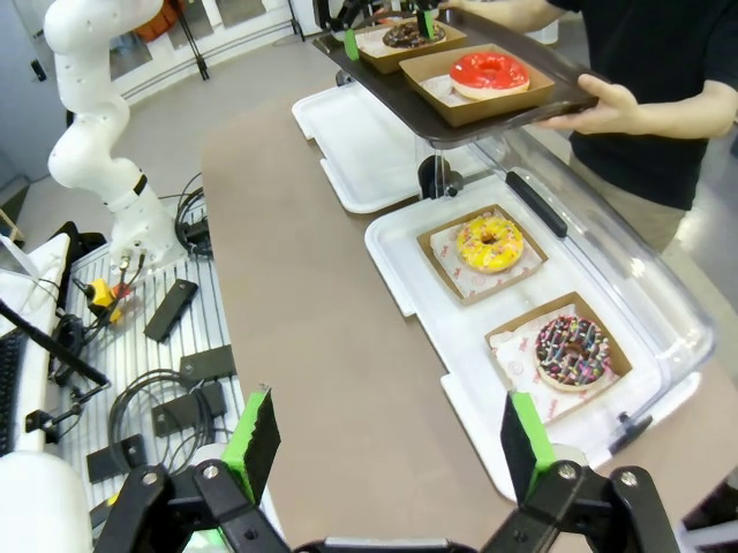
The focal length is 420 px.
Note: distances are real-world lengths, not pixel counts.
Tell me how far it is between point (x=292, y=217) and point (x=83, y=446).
approx. 62.7 cm
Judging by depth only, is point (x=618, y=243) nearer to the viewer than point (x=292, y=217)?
yes
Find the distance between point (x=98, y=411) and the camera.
approx. 69.6 cm
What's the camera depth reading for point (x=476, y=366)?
approx. 49.4 cm
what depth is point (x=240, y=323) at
approx. 59.8 cm
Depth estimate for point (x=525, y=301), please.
approx. 52.9 cm
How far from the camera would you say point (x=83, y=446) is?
approx. 65.3 cm
